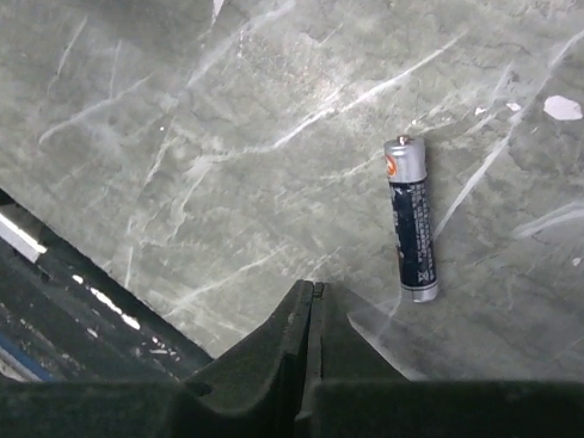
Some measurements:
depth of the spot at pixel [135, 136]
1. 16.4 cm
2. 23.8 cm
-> 1
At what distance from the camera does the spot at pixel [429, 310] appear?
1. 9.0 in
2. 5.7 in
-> 2
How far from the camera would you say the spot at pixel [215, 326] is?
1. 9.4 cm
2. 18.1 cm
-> 2
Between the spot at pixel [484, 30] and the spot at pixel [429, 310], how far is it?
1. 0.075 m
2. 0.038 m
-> 1
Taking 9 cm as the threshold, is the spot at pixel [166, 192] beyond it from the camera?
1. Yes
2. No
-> 1
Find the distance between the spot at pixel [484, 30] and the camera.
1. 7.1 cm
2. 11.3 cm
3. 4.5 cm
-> 2
